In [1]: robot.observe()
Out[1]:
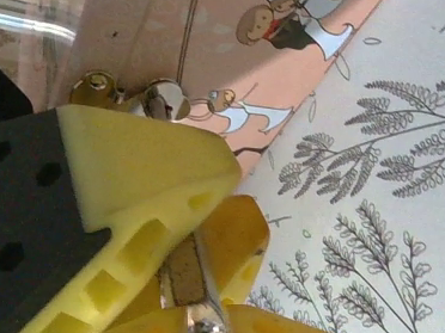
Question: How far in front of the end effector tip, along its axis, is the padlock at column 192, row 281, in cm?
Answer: approximately 0.7 centimetres

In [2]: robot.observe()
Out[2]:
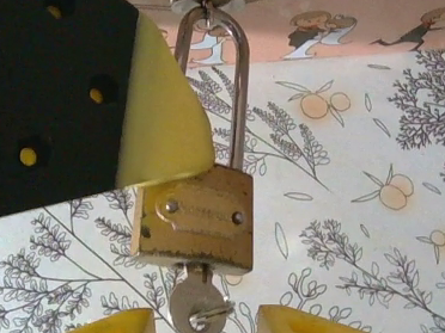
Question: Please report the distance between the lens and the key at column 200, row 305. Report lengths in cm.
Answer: approximately 10.7 centimetres

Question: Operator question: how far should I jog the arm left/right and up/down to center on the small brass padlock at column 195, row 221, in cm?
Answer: 0.2 centimetres left; 1.0 centimetres up

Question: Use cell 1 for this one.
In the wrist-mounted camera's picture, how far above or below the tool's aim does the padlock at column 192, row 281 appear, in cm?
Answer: 0.7 centimetres up

